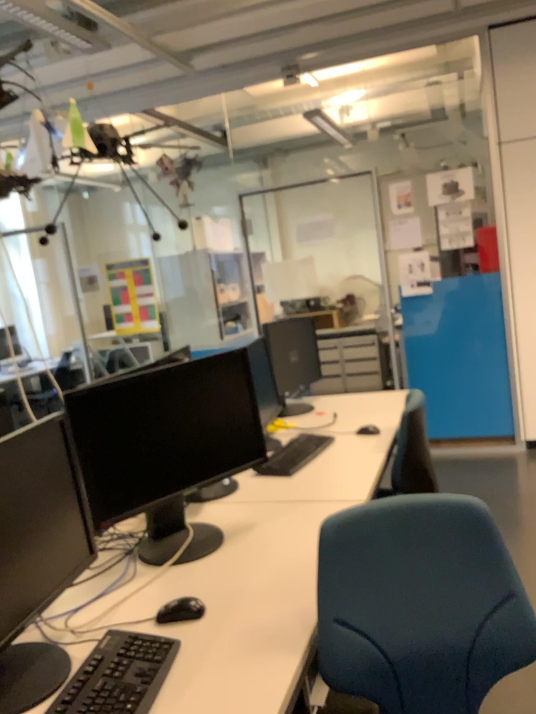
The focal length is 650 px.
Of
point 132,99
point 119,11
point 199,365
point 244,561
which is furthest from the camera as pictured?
point 132,99

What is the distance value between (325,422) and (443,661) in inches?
65.8

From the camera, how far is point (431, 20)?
155 inches

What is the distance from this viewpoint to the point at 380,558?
1356 millimetres

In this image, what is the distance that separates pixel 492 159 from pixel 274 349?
222 cm

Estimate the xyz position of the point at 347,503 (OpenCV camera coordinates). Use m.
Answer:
(0.25, 0.46, 2.04)

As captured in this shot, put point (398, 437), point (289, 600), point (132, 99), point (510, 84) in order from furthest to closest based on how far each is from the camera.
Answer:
point (132, 99)
point (510, 84)
point (398, 437)
point (289, 600)

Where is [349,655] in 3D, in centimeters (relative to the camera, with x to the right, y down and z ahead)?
(16, 59, 129)

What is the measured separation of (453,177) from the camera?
442 cm

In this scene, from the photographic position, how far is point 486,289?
450 centimetres

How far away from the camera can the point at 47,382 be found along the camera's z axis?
2327mm

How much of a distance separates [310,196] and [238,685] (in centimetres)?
397

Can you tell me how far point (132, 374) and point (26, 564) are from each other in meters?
0.60

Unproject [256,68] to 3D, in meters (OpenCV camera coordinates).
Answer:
(-0.08, -1.93, 4.38)

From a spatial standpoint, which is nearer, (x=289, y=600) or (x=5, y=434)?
(x=289, y=600)

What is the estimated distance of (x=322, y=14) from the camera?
3654 mm

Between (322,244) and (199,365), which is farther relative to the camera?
(322,244)

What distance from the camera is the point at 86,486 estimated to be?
1.62 meters

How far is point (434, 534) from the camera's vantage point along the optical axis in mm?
1363

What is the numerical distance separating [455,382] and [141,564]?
3.38 metres

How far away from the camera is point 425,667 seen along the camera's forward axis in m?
1.31

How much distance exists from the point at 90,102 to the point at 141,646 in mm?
4103
